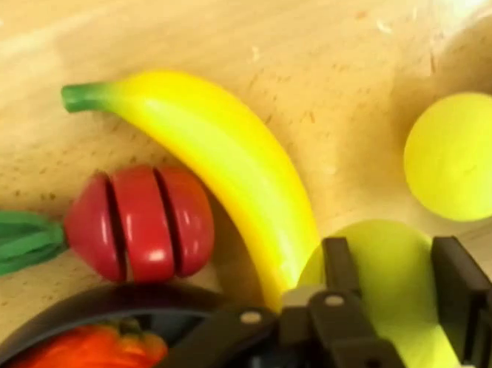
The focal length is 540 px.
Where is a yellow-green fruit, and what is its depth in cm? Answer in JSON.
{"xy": [467, 151], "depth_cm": 22.7}
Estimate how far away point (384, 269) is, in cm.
15.4
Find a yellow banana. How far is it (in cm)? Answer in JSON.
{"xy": [174, 105], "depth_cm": 20.4}
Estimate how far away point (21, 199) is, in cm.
23.9
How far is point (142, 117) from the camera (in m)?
0.205
